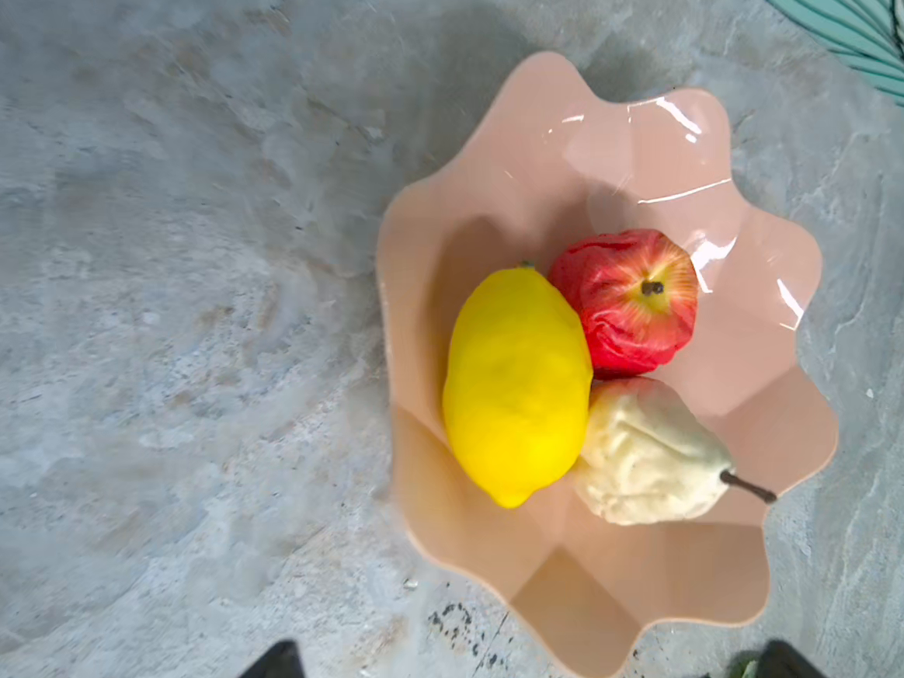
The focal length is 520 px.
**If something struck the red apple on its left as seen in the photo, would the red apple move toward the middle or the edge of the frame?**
the edge

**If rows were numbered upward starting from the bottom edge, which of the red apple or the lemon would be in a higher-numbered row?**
the red apple

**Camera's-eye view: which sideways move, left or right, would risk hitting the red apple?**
right

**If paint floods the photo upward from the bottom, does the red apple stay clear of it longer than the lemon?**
yes

